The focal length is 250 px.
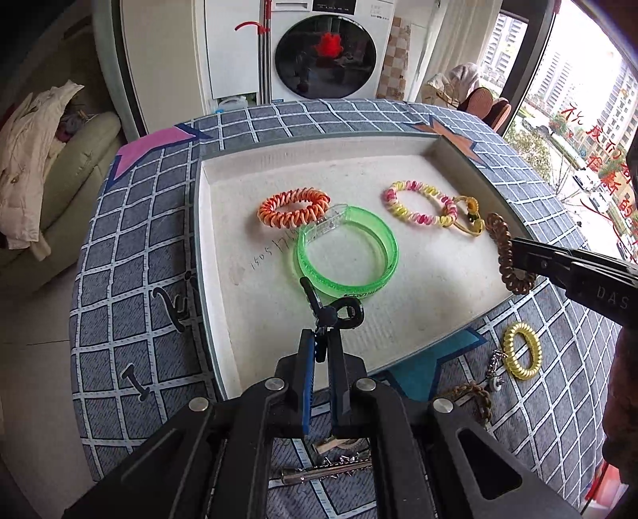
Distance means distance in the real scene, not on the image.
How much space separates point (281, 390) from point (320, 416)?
78 millimetres

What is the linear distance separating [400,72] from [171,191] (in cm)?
142.6

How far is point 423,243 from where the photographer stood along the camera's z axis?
20.0cm

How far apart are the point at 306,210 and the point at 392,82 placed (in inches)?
55.50

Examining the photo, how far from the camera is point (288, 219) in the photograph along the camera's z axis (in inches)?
6.76

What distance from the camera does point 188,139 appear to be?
0.266 meters

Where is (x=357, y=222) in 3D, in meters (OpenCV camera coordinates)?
(0.029, -0.041, 0.197)

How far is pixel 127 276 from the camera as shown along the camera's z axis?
0.543 feet

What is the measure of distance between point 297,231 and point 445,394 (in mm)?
166

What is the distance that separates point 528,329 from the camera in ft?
0.533

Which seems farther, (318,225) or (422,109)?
(422,109)

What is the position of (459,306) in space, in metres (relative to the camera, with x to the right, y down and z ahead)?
(0.111, 0.027, 0.175)

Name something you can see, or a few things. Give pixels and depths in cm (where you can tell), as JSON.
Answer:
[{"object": "yellow spiral tie", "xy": [520, 355]}, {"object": "pink-yellow bracelet", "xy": [419, 204]}, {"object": "braided brown bracelet", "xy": [475, 395]}, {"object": "small silver charm", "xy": [497, 381], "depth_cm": 14.1}, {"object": "grey-green tray", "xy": [207, 280], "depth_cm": 14.6}, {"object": "green bangle", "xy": [347, 256]}]

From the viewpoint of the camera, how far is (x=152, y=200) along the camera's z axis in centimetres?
20.9

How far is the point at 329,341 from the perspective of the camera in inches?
4.15

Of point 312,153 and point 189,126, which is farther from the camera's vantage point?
point 189,126

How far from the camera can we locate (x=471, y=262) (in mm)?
197

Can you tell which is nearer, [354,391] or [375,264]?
[354,391]
